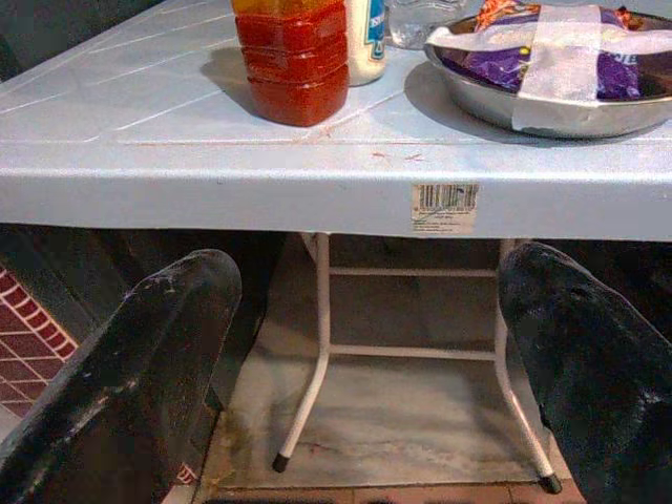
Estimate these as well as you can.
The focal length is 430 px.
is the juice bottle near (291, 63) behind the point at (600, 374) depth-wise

yes

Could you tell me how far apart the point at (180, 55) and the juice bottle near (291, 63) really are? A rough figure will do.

approximately 9 inches

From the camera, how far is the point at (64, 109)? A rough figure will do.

approximately 12 inches

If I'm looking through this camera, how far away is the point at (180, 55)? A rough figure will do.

approximately 16 inches

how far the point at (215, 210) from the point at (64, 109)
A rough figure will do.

approximately 7 inches

